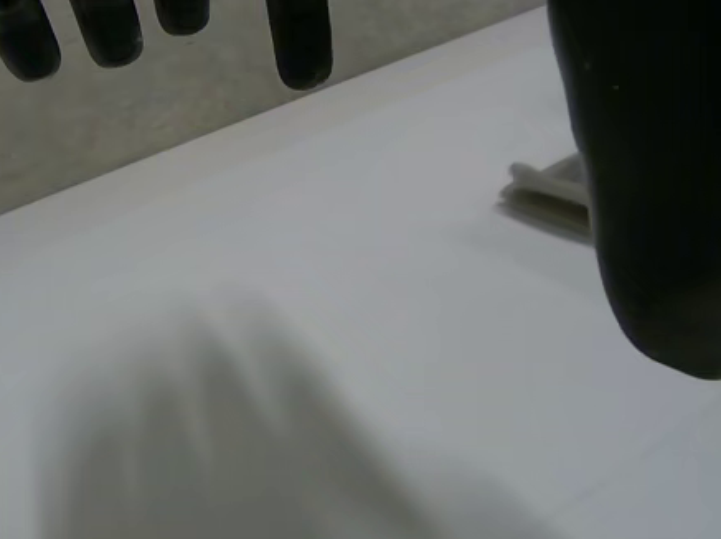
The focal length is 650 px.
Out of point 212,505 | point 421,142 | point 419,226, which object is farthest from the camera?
point 421,142

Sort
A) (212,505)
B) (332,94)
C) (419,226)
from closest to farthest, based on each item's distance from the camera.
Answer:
(212,505), (419,226), (332,94)

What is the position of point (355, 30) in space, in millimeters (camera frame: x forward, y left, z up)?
(668, 6, 251)

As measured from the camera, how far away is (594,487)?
20.0cm

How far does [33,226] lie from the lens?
0.498 m

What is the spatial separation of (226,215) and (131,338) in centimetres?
13.1

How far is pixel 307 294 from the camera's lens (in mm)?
303

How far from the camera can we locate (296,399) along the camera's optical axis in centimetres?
24.5

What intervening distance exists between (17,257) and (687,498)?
41.8 centimetres

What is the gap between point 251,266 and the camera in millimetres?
340

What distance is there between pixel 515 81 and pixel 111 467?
1.363 ft

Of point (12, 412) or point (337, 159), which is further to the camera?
point (337, 159)

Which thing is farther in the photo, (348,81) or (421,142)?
(348,81)

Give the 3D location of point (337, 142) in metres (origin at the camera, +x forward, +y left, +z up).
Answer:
(0.491, 0.018, 0.097)

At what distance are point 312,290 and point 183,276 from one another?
0.085 m

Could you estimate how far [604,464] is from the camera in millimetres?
206

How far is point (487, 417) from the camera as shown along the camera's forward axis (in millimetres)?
225

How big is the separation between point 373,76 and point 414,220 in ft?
1.171

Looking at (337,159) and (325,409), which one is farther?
(337,159)

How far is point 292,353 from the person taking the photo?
0.268m

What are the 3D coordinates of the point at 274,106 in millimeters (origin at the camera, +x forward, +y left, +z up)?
(652, 88, 168)

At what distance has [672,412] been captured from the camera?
219mm

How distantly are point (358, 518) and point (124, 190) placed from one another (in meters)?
0.404
